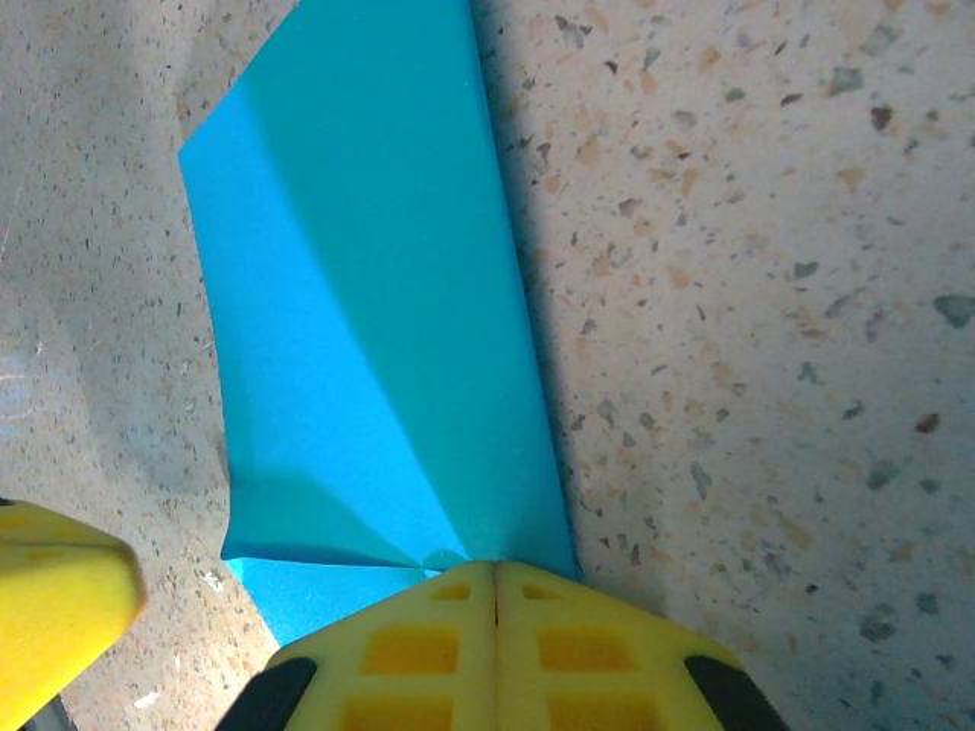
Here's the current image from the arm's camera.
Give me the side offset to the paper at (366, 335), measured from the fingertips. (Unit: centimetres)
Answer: 2.5 cm left
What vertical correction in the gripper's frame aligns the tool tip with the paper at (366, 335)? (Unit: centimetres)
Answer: 2.8 cm up
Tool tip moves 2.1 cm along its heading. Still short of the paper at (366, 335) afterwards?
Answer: Yes
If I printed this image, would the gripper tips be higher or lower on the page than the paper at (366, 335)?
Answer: Lower
